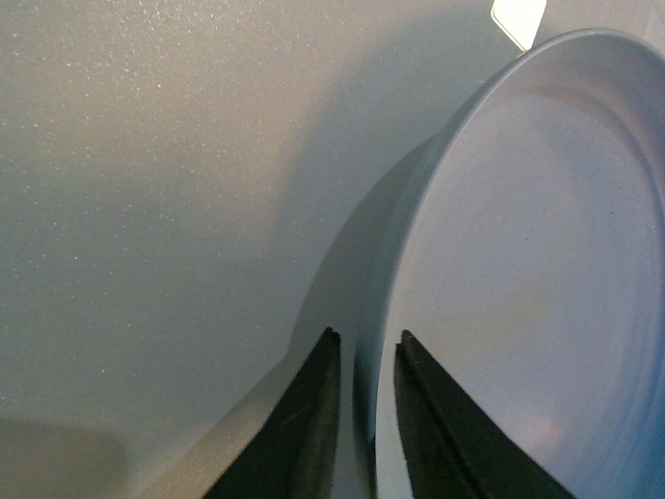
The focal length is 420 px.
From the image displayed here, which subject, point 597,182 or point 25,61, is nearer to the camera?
point 25,61

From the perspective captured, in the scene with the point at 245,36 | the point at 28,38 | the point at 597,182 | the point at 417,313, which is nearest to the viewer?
the point at 28,38

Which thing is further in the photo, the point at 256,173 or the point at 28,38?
the point at 256,173

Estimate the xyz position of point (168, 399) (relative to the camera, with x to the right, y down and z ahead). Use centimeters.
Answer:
(-3.7, 3.3, 9.4)

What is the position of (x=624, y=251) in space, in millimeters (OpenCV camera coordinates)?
(125, -2, 175)

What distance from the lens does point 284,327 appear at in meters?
0.107

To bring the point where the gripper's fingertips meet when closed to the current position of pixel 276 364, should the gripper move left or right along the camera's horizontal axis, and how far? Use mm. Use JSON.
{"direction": "left", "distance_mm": 23}

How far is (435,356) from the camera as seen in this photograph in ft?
0.407

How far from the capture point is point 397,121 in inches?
4.83

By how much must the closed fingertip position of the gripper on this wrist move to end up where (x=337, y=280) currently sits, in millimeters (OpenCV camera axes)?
(-8, -14, 12)

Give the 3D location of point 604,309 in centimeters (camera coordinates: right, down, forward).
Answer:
(11.6, 2.3, 17.5)

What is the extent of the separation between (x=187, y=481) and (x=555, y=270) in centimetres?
14.0

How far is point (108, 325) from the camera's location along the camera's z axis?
8.6cm

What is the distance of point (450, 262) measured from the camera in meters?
0.126

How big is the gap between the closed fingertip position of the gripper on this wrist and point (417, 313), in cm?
2.3

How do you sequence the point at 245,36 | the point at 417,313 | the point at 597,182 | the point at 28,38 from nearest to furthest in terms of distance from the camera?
the point at 28,38, the point at 245,36, the point at 417,313, the point at 597,182

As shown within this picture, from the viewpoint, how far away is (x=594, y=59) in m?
0.129

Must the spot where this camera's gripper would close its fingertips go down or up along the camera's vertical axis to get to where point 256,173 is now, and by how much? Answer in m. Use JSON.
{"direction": "up", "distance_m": 0.041}

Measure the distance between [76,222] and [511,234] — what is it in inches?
4.95

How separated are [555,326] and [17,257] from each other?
166 mm

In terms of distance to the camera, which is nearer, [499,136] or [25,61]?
[25,61]

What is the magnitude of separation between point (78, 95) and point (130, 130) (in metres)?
0.011

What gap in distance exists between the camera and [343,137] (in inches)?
4.50

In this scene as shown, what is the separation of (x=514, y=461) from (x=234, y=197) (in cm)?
7.7

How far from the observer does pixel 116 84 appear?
8.4cm

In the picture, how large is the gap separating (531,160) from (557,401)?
0.306ft

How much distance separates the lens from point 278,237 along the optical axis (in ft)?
0.346
